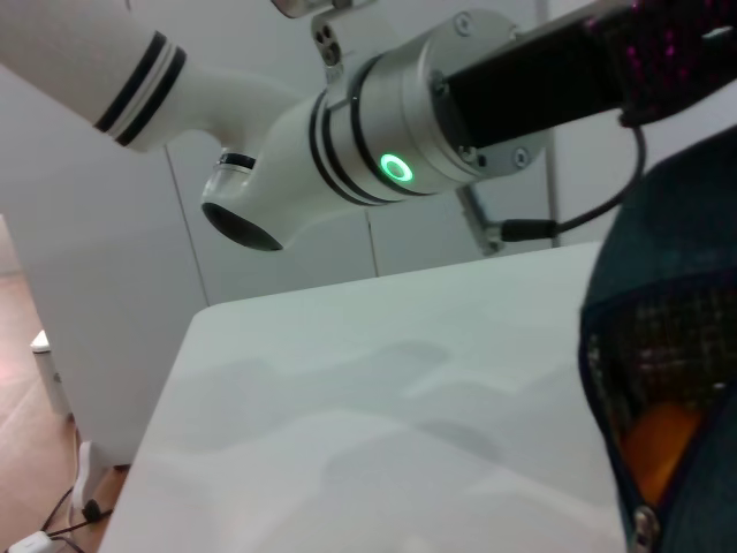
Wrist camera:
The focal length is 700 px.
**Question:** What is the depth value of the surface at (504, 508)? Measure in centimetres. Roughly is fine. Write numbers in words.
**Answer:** thirty-seven centimetres

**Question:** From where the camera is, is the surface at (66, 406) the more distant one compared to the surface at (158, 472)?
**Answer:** yes

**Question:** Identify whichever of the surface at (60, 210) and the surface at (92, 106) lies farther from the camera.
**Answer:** the surface at (60, 210)

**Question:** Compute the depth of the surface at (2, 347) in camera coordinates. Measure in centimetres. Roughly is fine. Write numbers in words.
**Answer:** two hundred fifty-nine centimetres

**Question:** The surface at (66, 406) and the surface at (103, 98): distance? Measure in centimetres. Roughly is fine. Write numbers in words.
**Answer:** one hundred eighty-five centimetres

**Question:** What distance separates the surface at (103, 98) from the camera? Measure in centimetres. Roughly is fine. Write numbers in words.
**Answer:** thirty-seven centimetres

